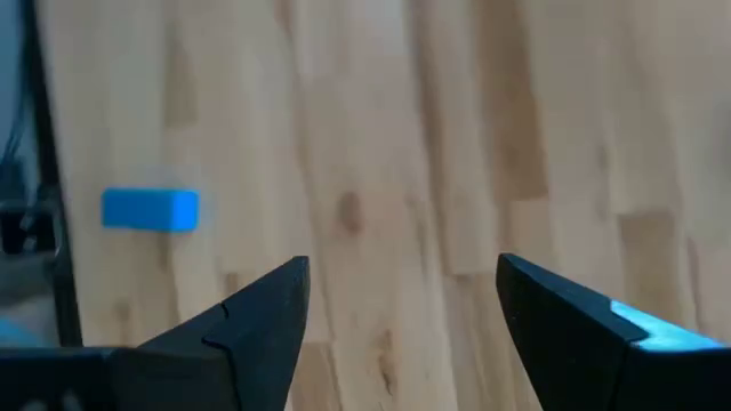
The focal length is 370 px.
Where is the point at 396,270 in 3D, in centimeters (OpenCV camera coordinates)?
(2.0, 4.9, 29.1)

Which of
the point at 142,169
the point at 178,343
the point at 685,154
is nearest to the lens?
the point at 178,343

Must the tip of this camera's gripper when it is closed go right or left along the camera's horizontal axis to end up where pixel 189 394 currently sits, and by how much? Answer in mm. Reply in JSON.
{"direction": "left", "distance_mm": 35}

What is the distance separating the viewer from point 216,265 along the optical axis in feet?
1.01

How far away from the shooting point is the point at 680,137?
10.42 inches

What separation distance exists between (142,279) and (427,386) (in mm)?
256

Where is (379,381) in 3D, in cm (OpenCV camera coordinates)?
(0.7, 13.9, 29.3)

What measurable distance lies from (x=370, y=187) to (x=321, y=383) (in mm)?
163

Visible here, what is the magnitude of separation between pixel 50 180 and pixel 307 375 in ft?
0.94

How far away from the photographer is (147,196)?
0.924 ft

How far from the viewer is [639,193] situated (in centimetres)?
26.8

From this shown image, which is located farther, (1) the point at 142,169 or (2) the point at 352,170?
(1) the point at 142,169

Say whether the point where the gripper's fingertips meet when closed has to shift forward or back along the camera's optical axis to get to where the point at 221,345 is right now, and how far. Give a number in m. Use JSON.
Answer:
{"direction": "back", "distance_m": 0.051}

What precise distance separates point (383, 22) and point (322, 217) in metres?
0.16

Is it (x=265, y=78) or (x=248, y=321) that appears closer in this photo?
(x=248, y=321)

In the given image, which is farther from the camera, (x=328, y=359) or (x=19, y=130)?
(x=19, y=130)

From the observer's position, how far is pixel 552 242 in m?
0.28

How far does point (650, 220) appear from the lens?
0.878ft

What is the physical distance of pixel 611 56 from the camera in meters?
0.27

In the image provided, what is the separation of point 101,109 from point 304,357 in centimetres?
27.8

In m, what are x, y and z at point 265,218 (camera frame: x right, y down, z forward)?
(-0.087, 0.009, 0.303)

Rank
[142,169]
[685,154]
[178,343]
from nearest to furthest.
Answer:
[178,343] → [685,154] → [142,169]

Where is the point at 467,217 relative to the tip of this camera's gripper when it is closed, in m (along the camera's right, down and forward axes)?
(0.063, -0.011, 0.174)

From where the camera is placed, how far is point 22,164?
31.8cm

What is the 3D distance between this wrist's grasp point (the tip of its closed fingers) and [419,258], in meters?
0.18

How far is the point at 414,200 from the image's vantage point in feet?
0.95

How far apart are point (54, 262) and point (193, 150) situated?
15.7 centimetres
